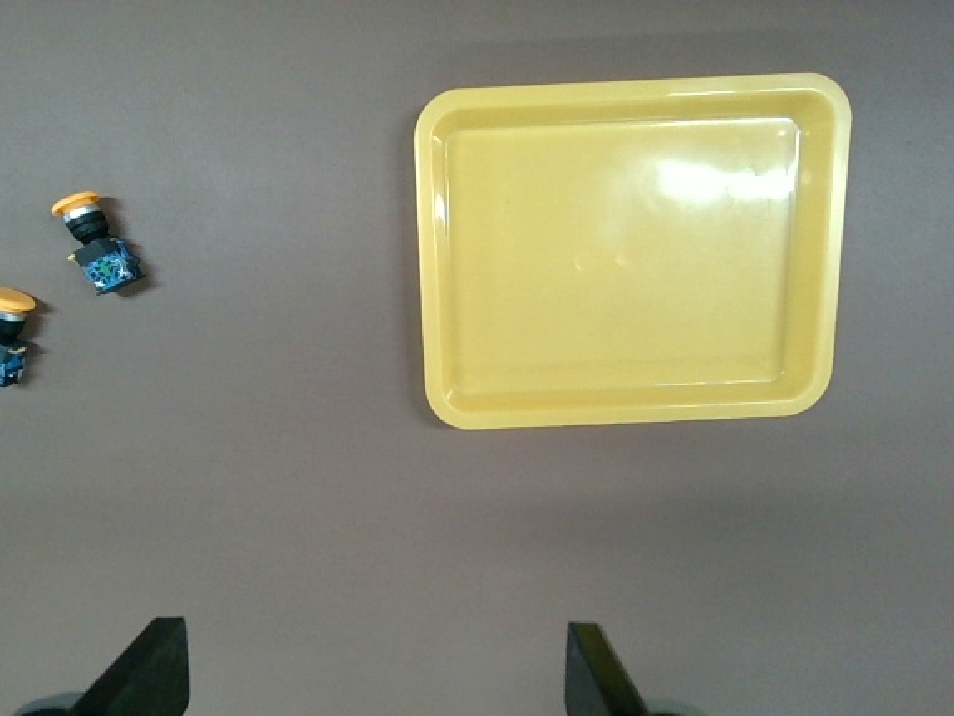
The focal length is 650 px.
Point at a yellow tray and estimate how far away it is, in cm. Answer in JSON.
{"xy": [630, 240], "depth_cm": 53.1}
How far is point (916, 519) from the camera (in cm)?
57.4
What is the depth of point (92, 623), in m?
0.605
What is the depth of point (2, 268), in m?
0.541
